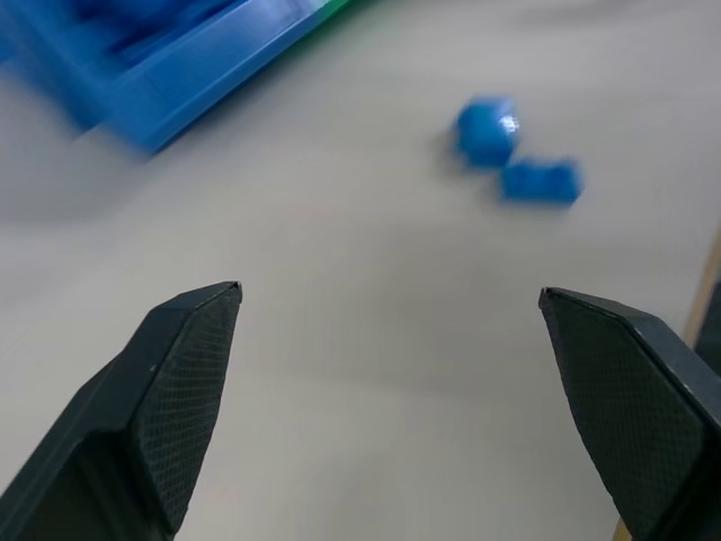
### Please give distance of the spot at <712, 272> from the spot at <425, 185>. Report lengths in cm.
11.0

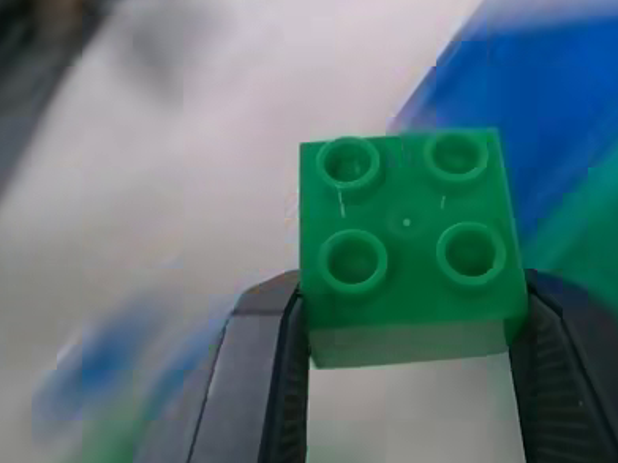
### Please give distance of the spot at <416, 338> from the spot at <576, 405>. Report lengths in cm.
2.9

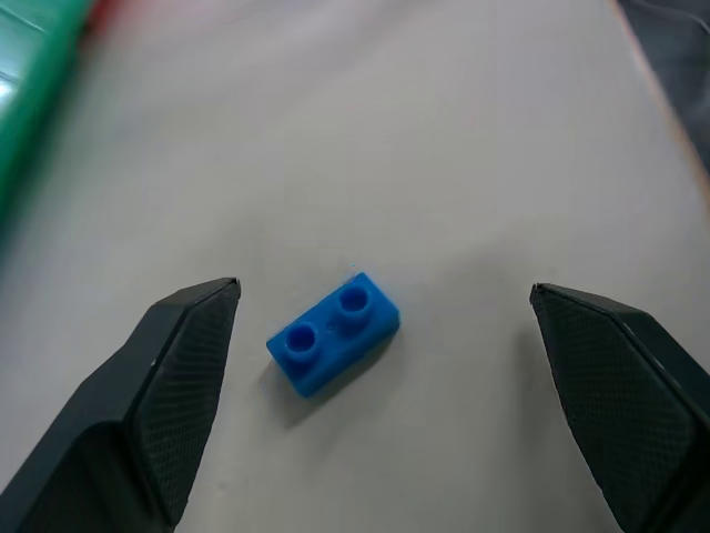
### Please give distance of the spot at <608, 349> from the spot at <589, 381>. Report lengths in cm.
0.9

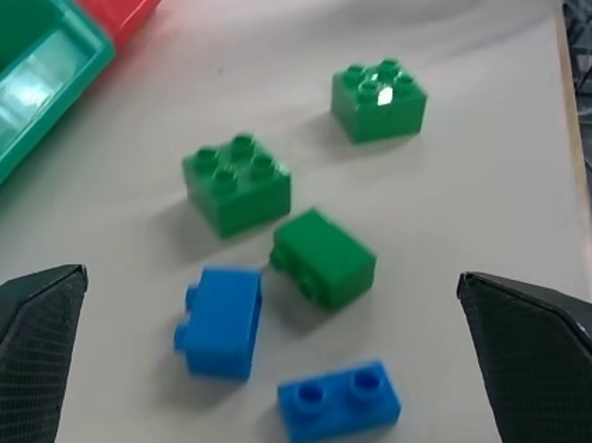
### Please give distance of the spot at <246, 414> from the spot at <376, 246>. Report lengths in cm.
8.1

